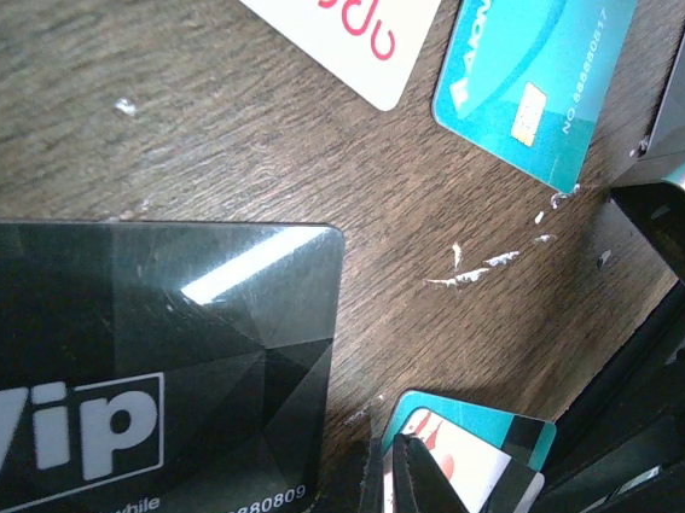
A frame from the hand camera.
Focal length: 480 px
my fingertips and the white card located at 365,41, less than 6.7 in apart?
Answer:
Yes.
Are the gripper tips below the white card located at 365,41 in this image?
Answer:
Yes.
